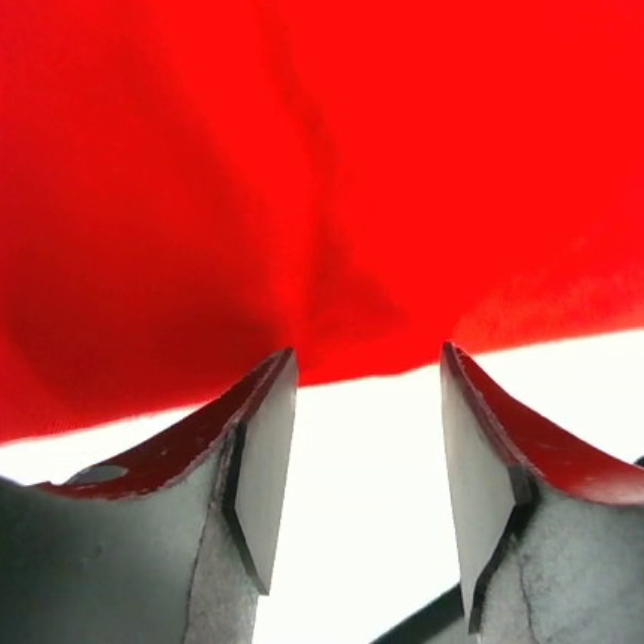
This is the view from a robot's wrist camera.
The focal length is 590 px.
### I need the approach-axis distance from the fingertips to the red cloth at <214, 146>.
13 mm

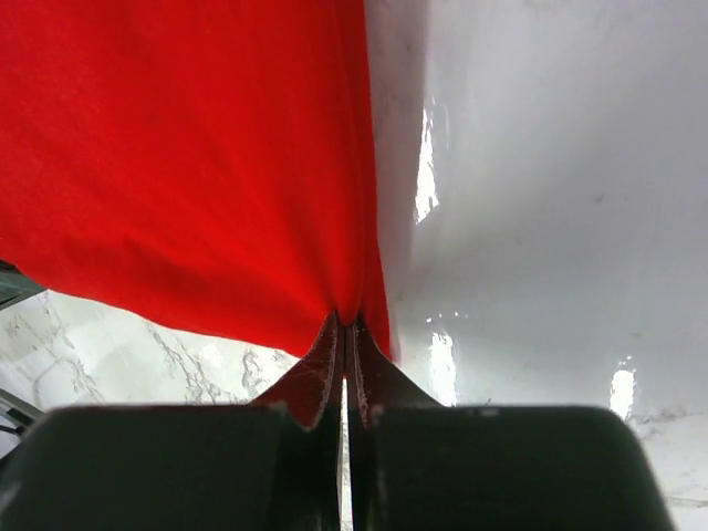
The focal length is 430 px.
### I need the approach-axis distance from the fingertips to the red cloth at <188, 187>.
44 mm

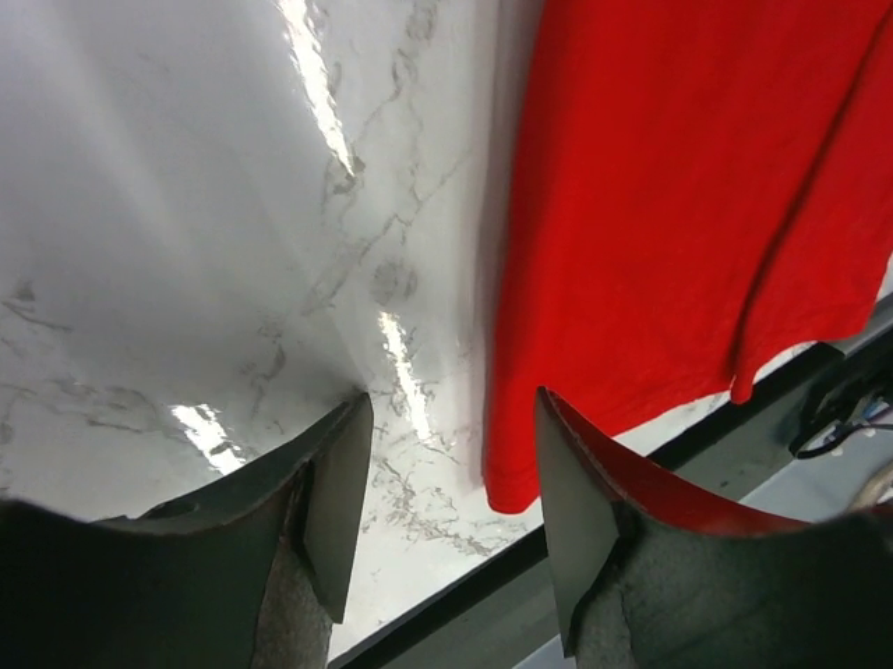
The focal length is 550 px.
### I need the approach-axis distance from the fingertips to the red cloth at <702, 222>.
63 mm

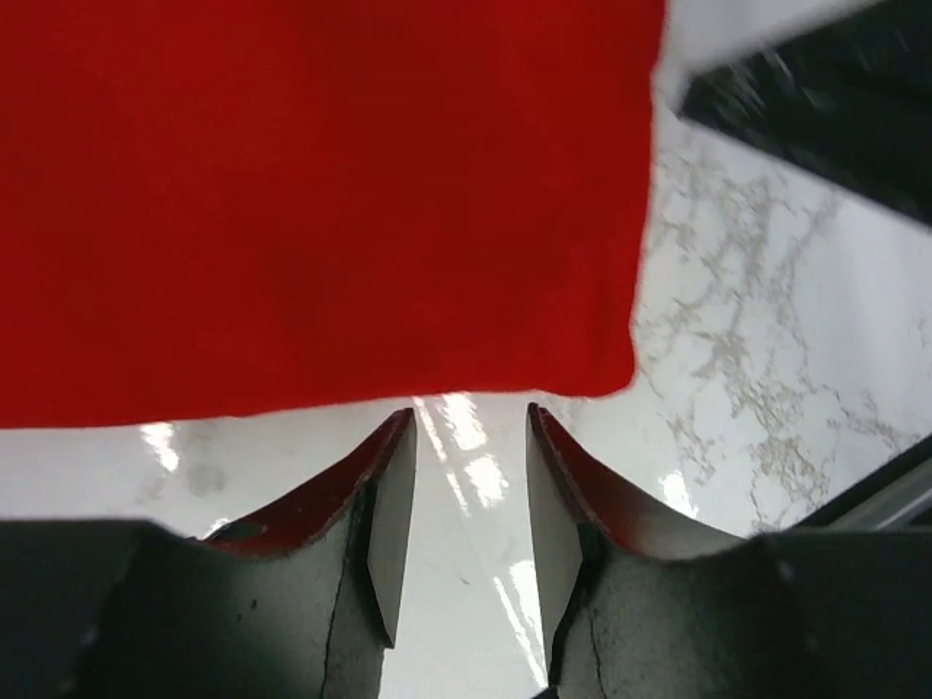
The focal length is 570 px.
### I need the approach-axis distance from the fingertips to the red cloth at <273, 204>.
63 mm

